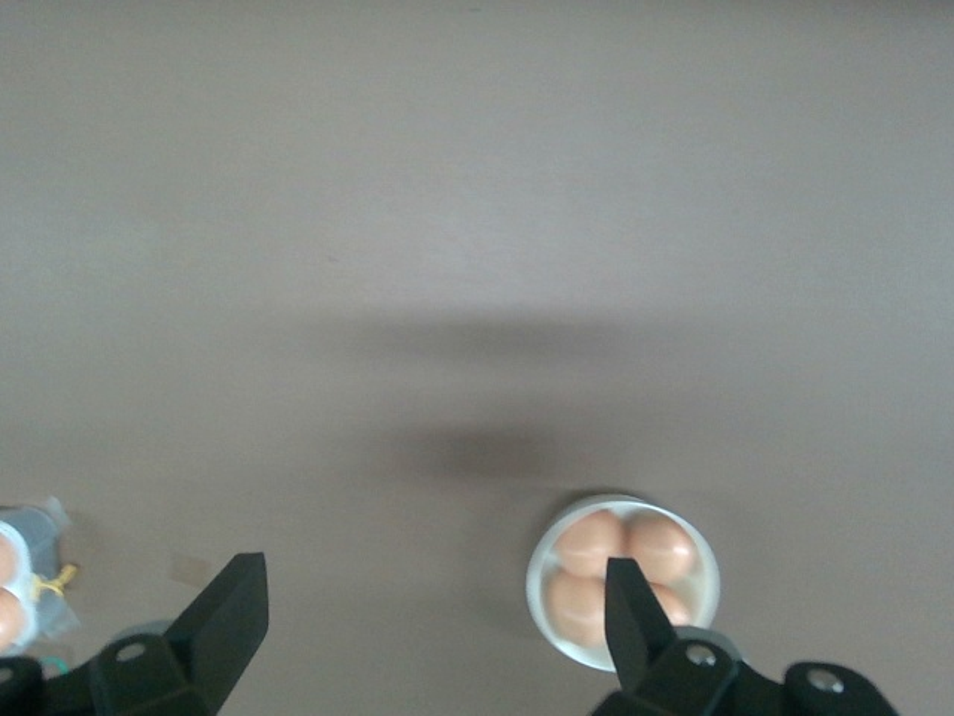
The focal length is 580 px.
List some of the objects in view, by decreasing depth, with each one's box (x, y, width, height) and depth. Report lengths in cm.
- yellow tie: [33, 564, 46, 37]; 43.5 cm
- clear plastic bag: [0, 497, 79, 159]; 41.1 cm
- white bowl: [526, 495, 194, 176]; 38.4 cm
- brown egg: [546, 571, 59, 76]; 37.8 cm
- brown egg: [628, 513, 68, 72]; 36.7 cm
- brown egg: [556, 510, 70, 69]; 36.6 cm

